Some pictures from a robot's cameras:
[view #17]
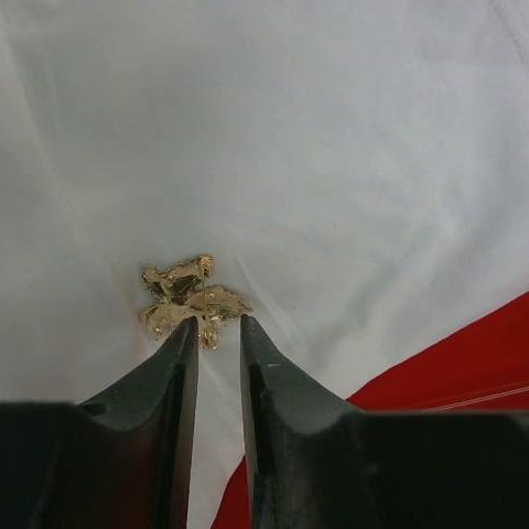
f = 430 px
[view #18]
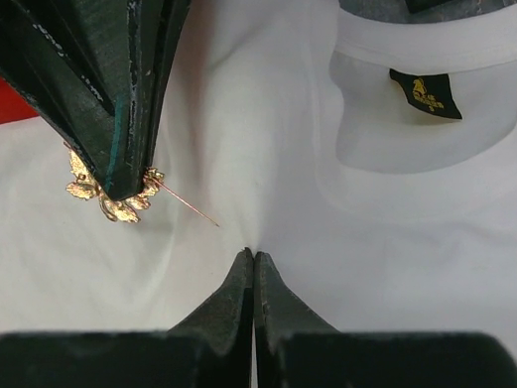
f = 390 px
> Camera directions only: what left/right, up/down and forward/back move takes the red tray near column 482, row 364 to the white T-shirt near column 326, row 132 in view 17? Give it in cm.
8 cm to the left / 8 cm up / 5 cm back
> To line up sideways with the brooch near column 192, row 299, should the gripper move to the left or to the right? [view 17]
left
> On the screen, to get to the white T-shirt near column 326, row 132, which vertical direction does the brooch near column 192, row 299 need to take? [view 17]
up
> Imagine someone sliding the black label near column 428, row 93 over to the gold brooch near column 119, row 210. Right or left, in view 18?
left
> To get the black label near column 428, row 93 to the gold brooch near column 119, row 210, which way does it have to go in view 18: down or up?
down
